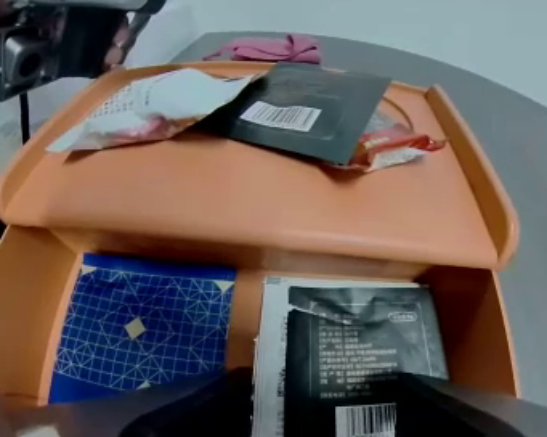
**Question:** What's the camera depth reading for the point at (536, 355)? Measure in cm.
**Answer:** 9.1 centimetres.

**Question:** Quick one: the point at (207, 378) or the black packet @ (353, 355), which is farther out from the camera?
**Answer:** The black packet @ (353, 355).

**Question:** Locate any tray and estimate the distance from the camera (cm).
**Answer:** (480, 203), 8.2 centimetres

